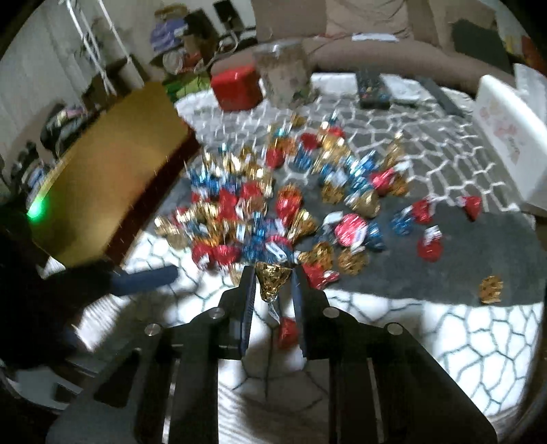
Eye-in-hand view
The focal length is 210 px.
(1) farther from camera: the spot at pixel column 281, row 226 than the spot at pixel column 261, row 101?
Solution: no
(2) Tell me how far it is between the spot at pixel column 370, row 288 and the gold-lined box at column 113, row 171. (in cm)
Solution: about 27 centimetres
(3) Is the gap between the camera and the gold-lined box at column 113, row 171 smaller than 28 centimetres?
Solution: yes
